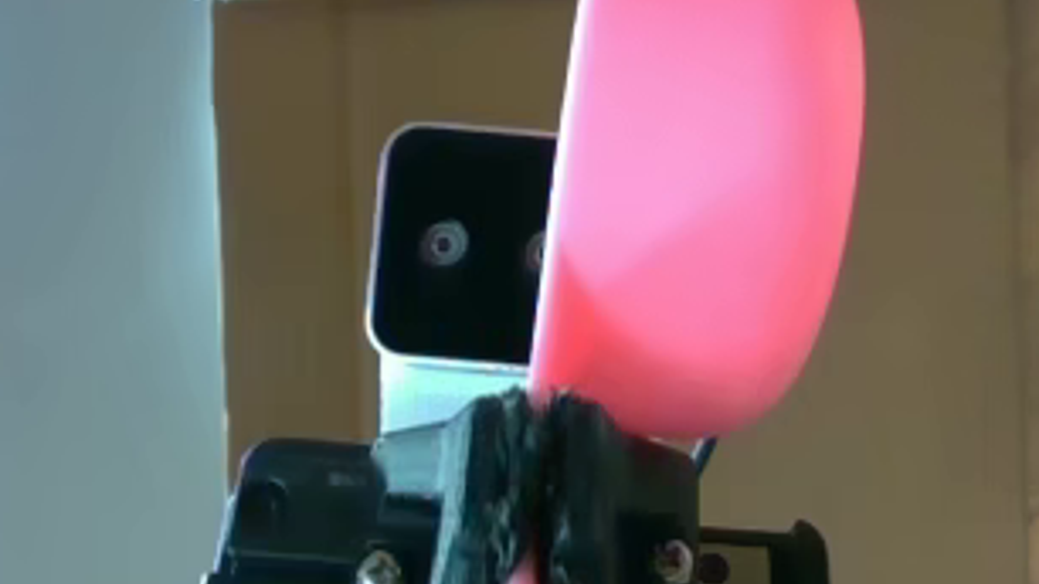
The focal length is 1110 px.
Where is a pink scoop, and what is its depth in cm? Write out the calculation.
Position in the image: (718, 49)
Opposite edges: (561, 146), (850, 188)
Apparent size = √((850 - 561)² + (188 - 146)²) = 292 px
True size ≈ 3.2 cm
Depth = focal length × true size / apparent size = 1110 × 3.2 / 292 = 12.2 cm
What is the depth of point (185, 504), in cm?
232.8
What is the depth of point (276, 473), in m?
0.176
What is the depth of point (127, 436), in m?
2.340
